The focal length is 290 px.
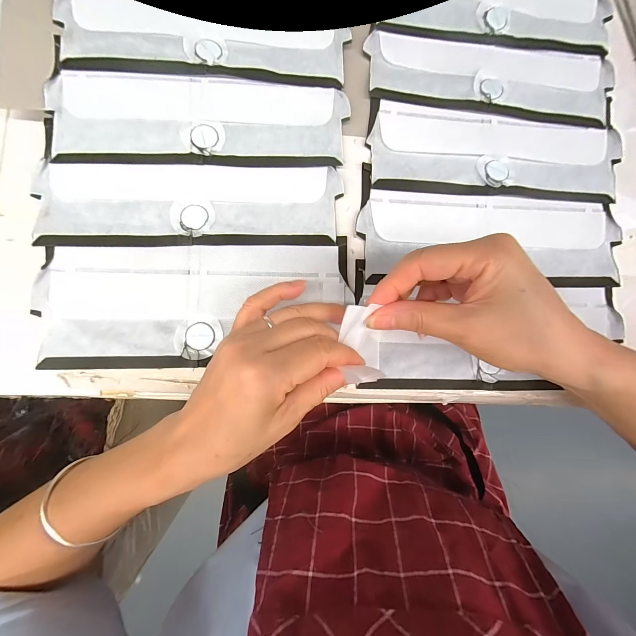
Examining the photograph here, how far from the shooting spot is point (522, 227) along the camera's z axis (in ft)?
0.88

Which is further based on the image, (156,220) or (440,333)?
(156,220)

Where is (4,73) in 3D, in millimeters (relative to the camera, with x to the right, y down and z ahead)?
(-249, -195, 234)

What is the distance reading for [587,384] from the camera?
0.568 feet

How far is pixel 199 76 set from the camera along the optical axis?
0.25m

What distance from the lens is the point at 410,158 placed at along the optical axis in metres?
0.27

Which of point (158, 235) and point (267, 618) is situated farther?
point (158, 235)

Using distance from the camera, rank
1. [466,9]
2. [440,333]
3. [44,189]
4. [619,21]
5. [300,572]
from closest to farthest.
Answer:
[440,333]
[300,572]
[44,189]
[466,9]
[619,21]

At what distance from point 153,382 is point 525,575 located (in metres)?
0.30

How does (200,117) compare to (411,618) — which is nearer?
(411,618)

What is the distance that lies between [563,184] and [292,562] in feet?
1.30

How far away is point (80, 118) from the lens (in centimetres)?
23.6

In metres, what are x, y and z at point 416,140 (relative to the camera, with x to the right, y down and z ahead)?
(0.090, -0.163, 0.269)

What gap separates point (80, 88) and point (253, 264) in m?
0.20

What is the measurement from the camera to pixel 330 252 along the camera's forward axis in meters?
0.25

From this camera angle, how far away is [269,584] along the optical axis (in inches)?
8.03

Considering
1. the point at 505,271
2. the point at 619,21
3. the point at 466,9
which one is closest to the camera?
the point at 505,271

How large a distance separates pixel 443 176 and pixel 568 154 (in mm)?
128

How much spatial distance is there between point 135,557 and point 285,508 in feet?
0.76

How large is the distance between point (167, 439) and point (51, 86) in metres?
0.29

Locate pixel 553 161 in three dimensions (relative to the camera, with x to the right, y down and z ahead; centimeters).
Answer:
(22.1, -14.7, 27.6)

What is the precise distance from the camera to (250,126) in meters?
0.25

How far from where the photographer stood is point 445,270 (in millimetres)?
172
